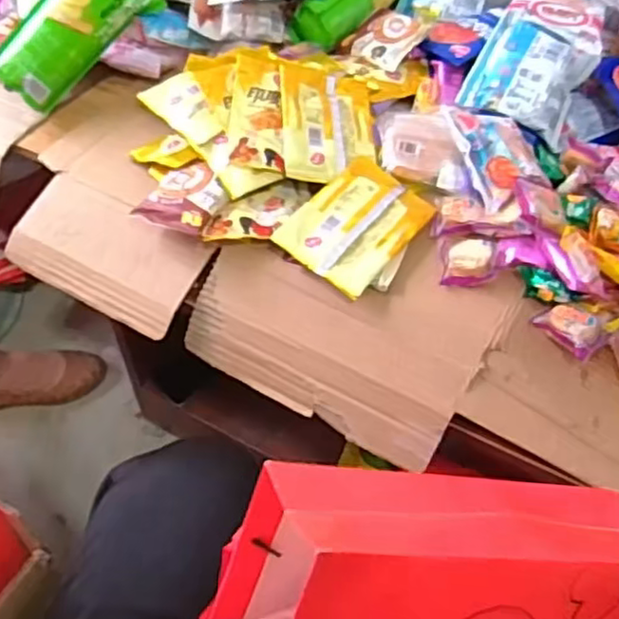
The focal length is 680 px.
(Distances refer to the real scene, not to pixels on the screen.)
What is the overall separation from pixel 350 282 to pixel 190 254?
0.172 m

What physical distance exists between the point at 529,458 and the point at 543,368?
0.082 m

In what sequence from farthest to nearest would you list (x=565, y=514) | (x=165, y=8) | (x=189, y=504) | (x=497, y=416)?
(x=165, y=8), (x=497, y=416), (x=189, y=504), (x=565, y=514)

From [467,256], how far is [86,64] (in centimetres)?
50.3

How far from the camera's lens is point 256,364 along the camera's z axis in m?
0.665

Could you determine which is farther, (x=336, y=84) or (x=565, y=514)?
(x=336, y=84)

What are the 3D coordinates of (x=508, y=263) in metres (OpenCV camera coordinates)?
(0.192, -0.044, 0.654)

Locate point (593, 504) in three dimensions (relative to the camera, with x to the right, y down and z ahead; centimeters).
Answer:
(18.6, 12.7, 44.2)

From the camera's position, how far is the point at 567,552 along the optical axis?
39.3 centimetres

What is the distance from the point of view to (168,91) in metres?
0.736

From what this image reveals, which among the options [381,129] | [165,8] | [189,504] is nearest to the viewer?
[189,504]

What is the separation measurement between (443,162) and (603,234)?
0.180 meters

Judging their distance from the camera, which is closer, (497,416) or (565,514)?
(565,514)

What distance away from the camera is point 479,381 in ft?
2.002

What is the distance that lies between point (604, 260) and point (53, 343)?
0.953 metres

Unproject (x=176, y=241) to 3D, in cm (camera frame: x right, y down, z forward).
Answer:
(-13.7, -6.9, 69.5)

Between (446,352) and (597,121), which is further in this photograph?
(597,121)

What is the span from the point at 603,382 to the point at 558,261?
0.118m

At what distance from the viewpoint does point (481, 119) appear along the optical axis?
0.684 meters

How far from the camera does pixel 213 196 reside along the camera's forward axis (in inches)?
26.62

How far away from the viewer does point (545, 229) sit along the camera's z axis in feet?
2.093

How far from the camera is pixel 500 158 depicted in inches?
26.35

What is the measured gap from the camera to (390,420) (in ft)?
2.065
